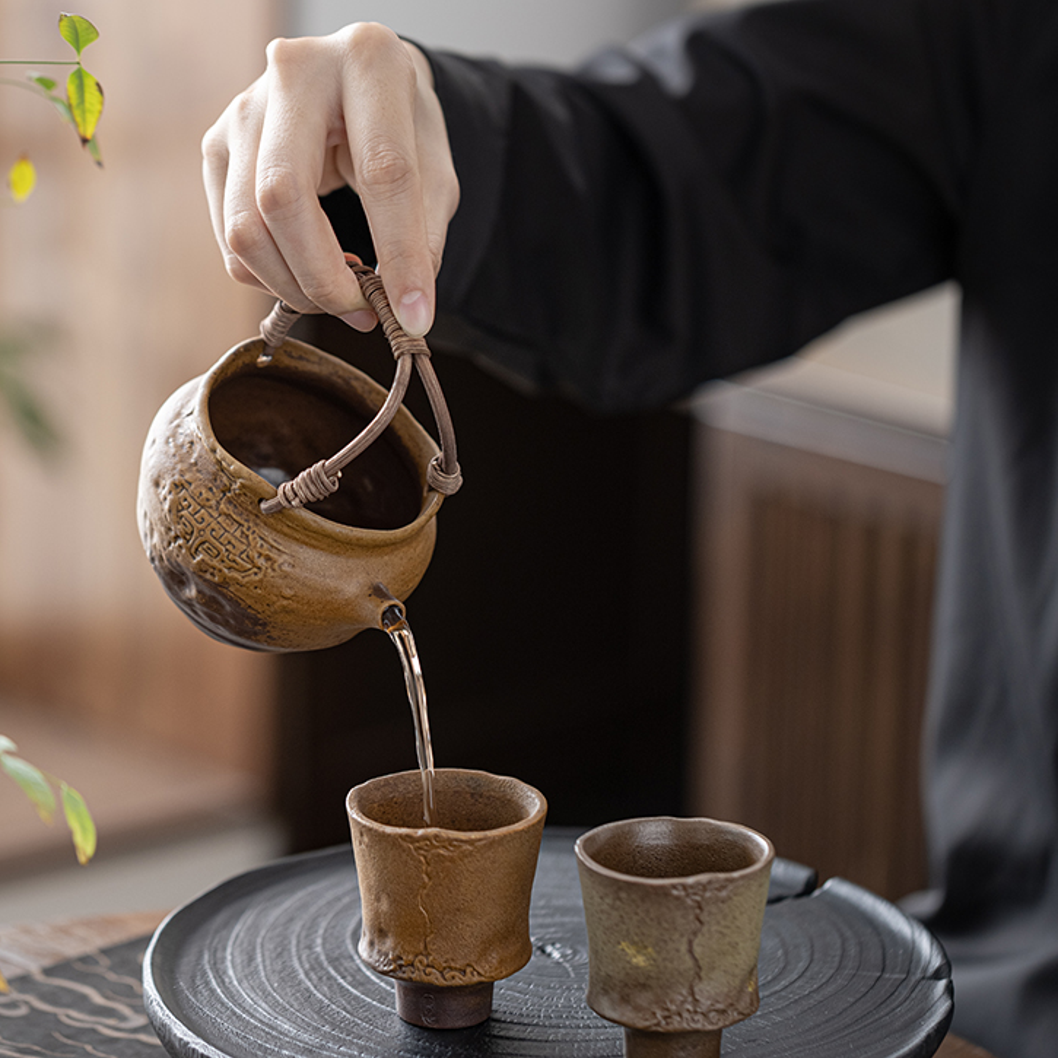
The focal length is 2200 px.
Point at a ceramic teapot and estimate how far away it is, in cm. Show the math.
Pixel: (289, 517)
Endpoints: (210, 634), (394, 318)
Apparent size = √((394 - 210)² + (634 - 318)²) = 366 px
True size ≈ 12.4 cm
Depth = focal length × true size / apparent size = 2200 × 12.4 / 366 = 74.5 cm
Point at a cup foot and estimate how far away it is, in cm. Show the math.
Pixel: (672, 1052)
Endpoints: (625, 1051), (720, 1052)
Apparent size = √((720 - 625)² + (1052 - 1051)²) = 95 px
True size ≈ 3.0 cm
Depth = focal length × true size / apparent size = 2200 × 3.0 / 95 = 69.5 cm
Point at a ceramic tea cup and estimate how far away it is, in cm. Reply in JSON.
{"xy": [674, 933], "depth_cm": 68.0}
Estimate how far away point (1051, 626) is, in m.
1.030
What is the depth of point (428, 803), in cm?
75.0
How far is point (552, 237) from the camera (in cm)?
100.8
